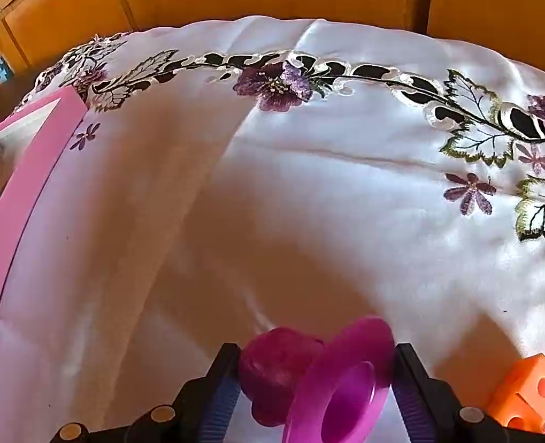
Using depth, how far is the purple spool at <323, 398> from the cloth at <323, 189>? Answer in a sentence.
The real-world distance between the purple spool at <323, 398> and the cloth at <323, 189> is approximately 10.1 centimetres.
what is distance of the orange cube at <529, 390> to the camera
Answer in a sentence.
The distance from the camera to the orange cube at <529, 390> is 7.6 centimetres.
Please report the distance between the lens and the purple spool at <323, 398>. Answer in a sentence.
From where the picture was taken, the purple spool at <323, 398> is about 7.8 centimetres away.
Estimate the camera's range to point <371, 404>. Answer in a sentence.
From where the picture was taken, point <371, 404> is about 9.0 centimetres away.
